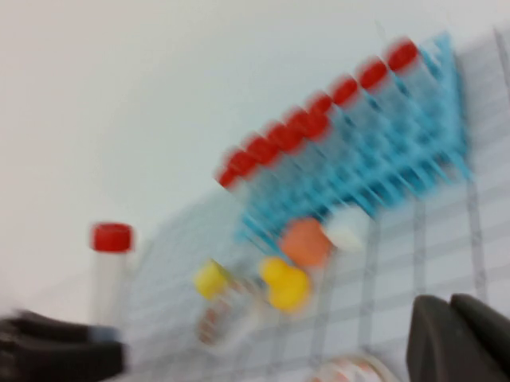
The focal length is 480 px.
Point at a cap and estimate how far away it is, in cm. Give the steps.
Position in the image: (374, 71)
Edge pixels: (361, 85), (383, 63)
Size in the image = sqrt((383 - 361)^2 + (85 - 63)^2) = 31 px
Real size ≈ 2.7 cm
Distance from the camera = focal length * real size / size in the image = 480 * 2.7 / 31 = 41.8 cm
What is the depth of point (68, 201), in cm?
98.6
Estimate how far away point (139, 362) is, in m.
0.590
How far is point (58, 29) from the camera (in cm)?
70.8
